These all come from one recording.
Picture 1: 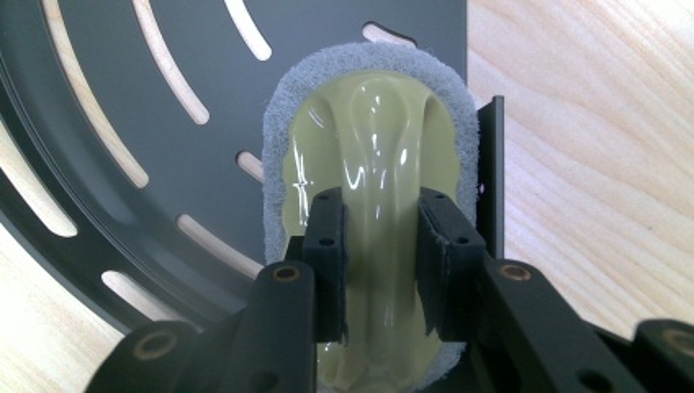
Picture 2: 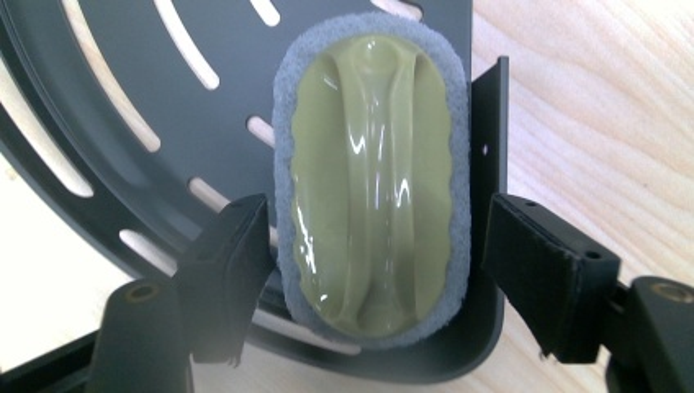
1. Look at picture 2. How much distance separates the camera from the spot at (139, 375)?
That's 48 mm.
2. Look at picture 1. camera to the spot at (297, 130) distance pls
Looks like 124 mm.
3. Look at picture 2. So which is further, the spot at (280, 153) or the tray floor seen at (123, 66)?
Farther: the tray floor seen at (123, 66)
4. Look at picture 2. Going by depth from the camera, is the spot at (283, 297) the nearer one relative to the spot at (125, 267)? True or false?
False.
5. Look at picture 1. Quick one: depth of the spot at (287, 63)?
162 mm from the camera.
